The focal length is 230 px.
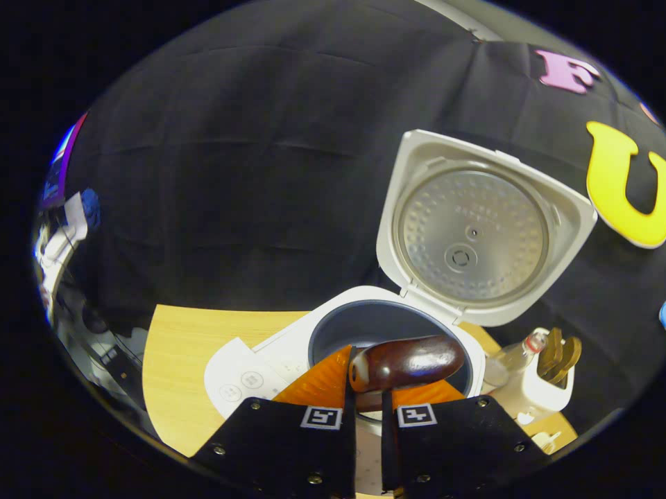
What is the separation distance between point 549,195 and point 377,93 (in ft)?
2.09

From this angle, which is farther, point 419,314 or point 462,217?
point 419,314

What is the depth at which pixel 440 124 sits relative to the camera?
0.56 metres

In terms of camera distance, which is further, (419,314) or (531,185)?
(419,314)

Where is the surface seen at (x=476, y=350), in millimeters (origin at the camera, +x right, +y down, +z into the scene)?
(174, 145, 209)

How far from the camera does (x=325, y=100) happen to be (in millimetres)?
519

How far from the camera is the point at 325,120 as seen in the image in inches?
21.95

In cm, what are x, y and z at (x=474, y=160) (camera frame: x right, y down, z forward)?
(13.4, -10.2, 17.0)

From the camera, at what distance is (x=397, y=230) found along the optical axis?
10.11 inches

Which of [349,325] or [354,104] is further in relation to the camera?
[354,104]

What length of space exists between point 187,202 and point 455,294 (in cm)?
73.4

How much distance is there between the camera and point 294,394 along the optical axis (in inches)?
3.24

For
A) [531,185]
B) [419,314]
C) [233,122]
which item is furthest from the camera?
[233,122]

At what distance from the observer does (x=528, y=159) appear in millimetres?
354

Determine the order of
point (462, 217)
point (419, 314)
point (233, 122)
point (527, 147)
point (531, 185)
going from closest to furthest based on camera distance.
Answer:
point (531, 185) < point (462, 217) < point (419, 314) < point (527, 147) < point (233, 122)

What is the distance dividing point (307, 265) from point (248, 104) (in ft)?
2.19

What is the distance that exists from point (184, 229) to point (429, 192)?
0.73 m

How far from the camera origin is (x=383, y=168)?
2.210 ft

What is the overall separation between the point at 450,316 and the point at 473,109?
0.69 meters

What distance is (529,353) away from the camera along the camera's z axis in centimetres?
15.7

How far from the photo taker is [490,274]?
0.20 m

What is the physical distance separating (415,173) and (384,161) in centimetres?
50.8

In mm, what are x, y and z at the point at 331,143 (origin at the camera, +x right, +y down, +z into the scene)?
(-16, -361, 600)
